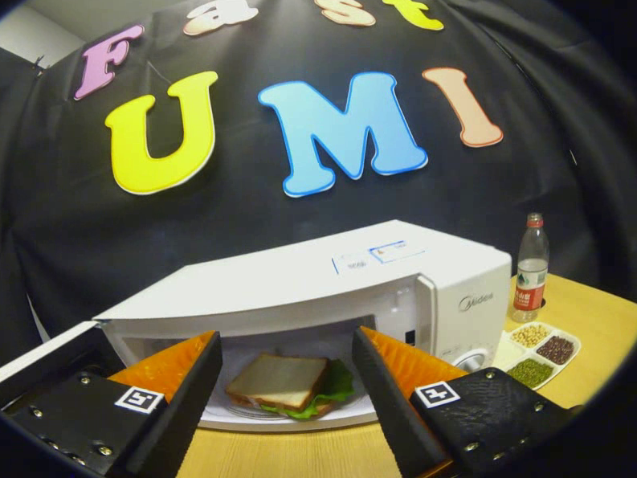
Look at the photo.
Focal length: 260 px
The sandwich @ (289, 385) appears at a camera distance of 28.3 cm.
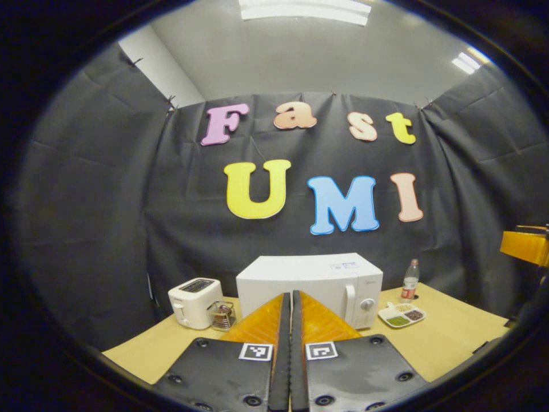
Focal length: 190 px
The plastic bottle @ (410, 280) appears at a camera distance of 53.0 cm.
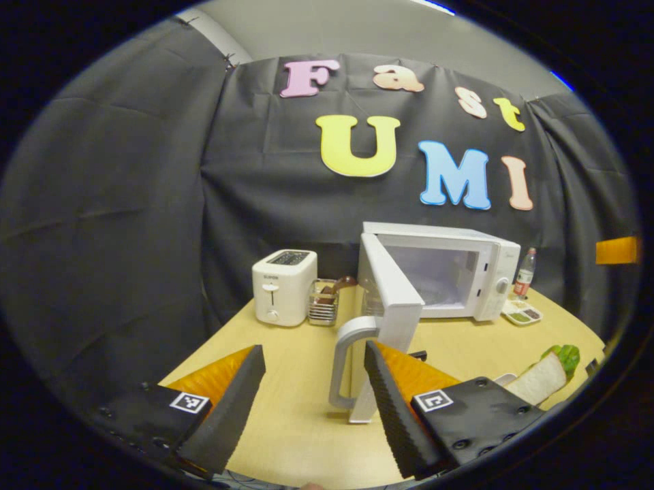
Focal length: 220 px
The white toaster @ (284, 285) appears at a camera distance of 49.4 cm.
